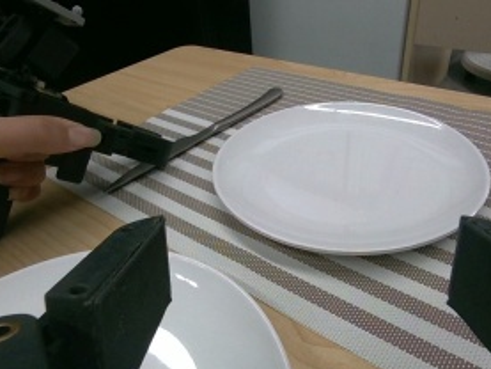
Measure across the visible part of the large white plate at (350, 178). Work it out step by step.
Real size ≈ 19.2 cm
Opposite edges: (213, 179), (490, 179)
Size in the image = 490 - 213 = 277 px
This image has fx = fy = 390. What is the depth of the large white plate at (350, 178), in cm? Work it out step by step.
Depth = focal length × real size / size in the image = 390 × 19.2 / 277 = 27.0 cm
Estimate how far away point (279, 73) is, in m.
0.49
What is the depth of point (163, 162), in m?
0.33
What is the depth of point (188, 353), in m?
0.19
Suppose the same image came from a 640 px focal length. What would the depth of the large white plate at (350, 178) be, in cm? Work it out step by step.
Depth = focal length × real size / size in the image = 640 × 19.2 / 277 = 44.4 cm
